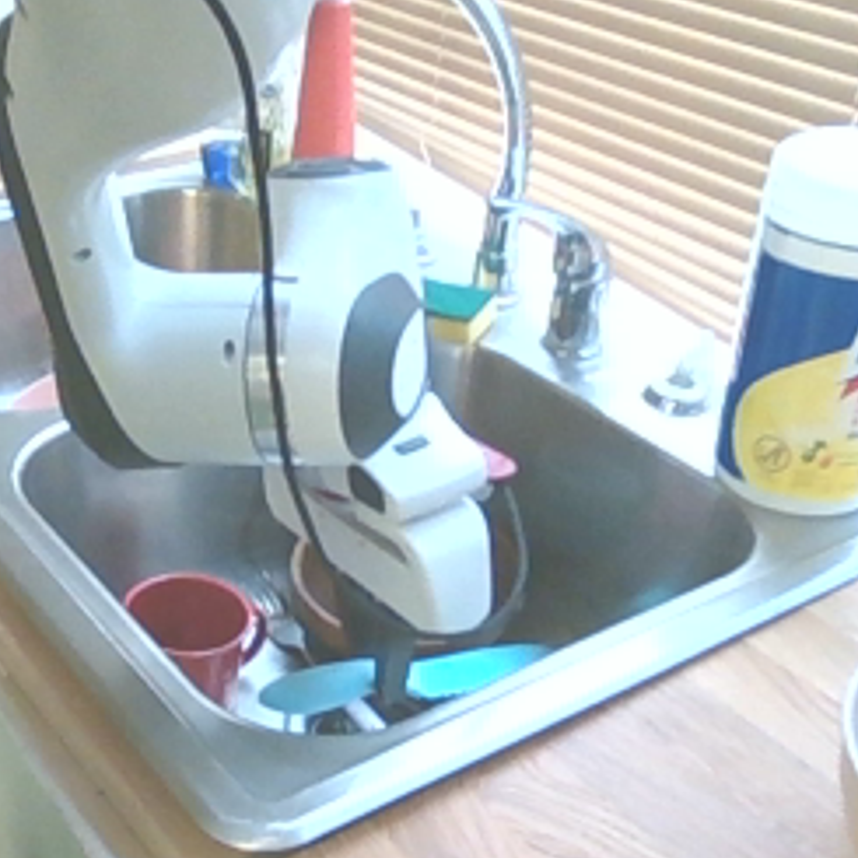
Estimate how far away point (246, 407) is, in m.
0.66
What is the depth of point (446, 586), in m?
0.76
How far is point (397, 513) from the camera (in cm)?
73.3
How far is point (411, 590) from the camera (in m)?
0.78
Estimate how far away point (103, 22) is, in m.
0.48
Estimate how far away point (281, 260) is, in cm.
67.0
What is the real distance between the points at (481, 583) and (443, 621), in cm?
3.1
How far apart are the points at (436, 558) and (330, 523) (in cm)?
11.1
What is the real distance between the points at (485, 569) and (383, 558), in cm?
6.3
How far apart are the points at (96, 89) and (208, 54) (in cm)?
4.5
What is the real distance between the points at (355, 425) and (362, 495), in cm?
9.8
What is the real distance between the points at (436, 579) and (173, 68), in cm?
33.1
